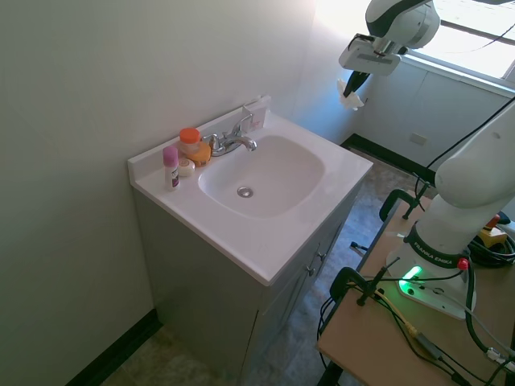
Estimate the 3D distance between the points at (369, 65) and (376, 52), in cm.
4.5
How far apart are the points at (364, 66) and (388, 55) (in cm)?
7.0
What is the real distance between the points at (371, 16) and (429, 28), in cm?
14.0
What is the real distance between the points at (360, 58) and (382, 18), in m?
0.178
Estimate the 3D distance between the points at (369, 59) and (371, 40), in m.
0.055
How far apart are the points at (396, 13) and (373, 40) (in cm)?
17.6
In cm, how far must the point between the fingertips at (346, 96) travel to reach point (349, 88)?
3.5
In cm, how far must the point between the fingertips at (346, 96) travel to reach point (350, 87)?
4.0
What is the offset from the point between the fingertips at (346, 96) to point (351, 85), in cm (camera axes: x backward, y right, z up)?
4.2, 0.3, 2.0
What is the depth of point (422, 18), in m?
0.731
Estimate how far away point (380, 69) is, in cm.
95.6
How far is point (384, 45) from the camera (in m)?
0.861
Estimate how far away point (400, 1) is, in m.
0.677
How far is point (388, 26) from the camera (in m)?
0.726
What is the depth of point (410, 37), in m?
0.756
